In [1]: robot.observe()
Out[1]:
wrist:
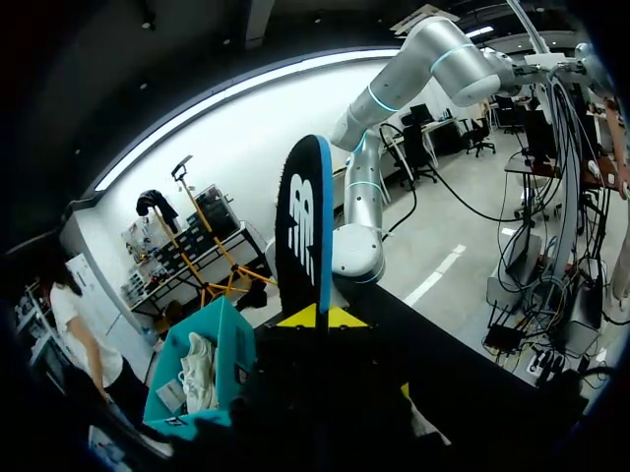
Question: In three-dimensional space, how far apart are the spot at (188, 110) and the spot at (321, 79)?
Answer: about 2.15 m

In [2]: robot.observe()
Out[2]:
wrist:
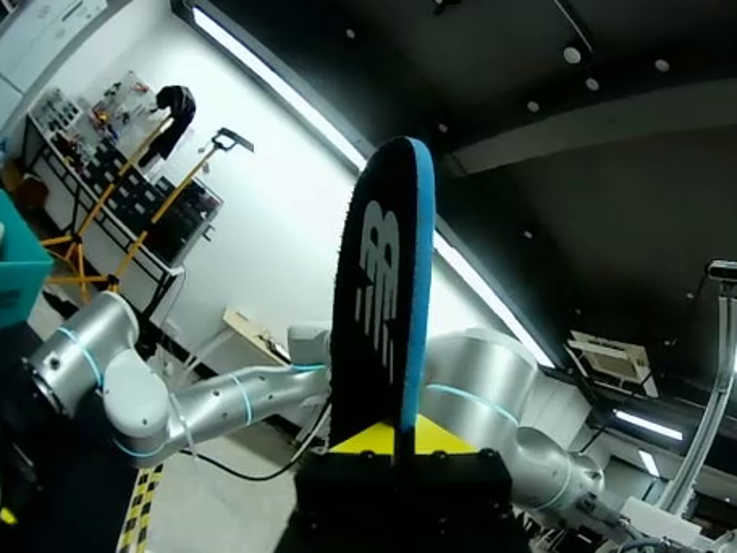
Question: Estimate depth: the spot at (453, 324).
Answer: about 3.77 m

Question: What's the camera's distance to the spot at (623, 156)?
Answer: about 1.86 m

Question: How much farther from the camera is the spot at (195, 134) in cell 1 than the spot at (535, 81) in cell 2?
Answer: 0.44 m

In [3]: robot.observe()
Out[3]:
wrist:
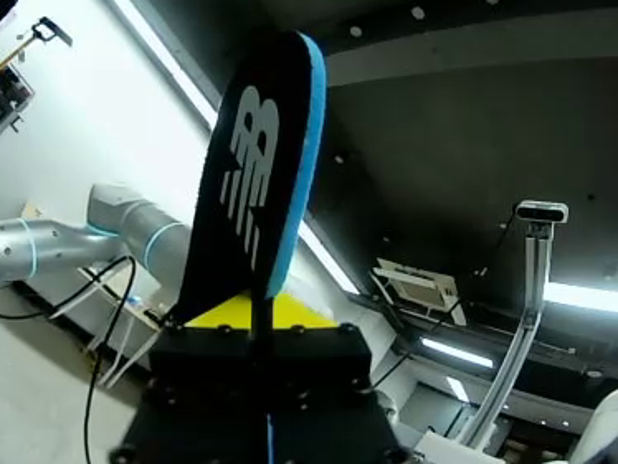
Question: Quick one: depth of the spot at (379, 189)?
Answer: about 3.86 m

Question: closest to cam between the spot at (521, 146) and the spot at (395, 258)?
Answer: the spot at (521, 146)

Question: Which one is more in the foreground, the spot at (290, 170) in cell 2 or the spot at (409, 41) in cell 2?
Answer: the spot at (409, 41) in cell 2

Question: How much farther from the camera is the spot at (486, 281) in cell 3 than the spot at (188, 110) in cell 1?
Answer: 1.89 m

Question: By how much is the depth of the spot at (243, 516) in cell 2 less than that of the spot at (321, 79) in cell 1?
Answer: 1.32 m

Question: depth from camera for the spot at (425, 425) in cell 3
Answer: about 6.27 m

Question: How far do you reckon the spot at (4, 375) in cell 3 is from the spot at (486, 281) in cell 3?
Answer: about 4.59 m

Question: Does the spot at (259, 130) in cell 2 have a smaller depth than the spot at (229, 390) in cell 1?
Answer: no

